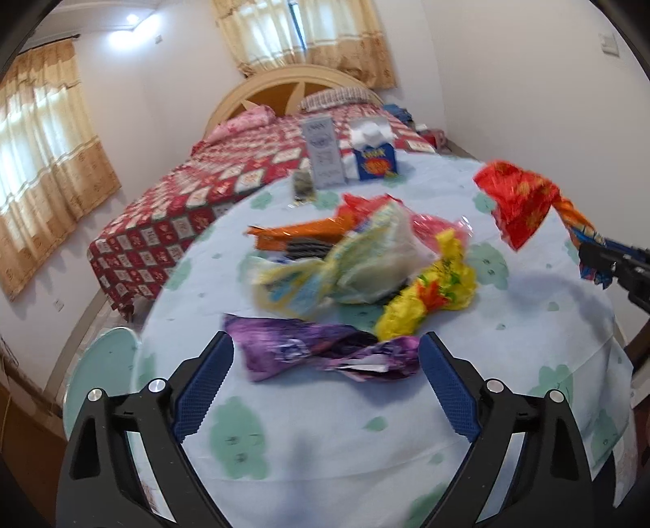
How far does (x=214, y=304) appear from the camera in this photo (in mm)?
260

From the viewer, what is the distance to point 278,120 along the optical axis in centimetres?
198.9

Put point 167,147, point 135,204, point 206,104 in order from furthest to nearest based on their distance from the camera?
point 167,147 > point 206,104 > point 135,204

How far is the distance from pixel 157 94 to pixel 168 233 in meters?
2.695

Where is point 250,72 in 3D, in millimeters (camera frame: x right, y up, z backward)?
(-760, 1980, -1886)

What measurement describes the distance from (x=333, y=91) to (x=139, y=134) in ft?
6.947

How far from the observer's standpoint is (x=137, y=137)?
73.98 inches

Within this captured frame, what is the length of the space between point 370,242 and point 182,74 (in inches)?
124.19

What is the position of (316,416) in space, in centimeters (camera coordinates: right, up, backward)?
(-0.6, -9.8, -14.4)

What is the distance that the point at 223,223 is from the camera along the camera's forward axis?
40.9 cm

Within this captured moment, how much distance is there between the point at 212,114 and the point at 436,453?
2.999 meters

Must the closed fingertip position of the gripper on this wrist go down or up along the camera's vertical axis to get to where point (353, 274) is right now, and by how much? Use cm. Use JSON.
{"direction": "up", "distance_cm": 2.9}

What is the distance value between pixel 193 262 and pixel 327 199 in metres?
0.233

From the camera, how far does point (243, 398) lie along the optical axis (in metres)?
0.162

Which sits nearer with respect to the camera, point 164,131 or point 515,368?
point 515,368

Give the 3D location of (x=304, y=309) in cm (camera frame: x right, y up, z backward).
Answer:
(-1.7, -3.4, -20.3)

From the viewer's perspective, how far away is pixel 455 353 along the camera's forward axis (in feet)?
0.518

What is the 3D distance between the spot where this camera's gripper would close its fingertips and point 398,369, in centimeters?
5.1

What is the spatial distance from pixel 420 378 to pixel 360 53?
2610 millimetres

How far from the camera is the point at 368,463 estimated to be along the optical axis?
0.111 m

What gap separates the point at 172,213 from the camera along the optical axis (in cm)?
70.7

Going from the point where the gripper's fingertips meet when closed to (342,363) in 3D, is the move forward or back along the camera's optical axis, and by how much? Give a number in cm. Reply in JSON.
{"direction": "forward", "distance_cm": 2.8}

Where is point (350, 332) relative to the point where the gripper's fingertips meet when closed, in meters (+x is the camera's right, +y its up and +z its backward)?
(0.018, -0.011, -0.041)

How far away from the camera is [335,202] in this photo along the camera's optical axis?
38.4 cm

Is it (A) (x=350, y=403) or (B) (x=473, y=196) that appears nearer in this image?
(A) (x=350, y=403)

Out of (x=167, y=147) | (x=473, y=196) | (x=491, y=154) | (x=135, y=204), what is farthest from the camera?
(x=167, y=147)

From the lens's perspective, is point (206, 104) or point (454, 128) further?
point (206, 104)
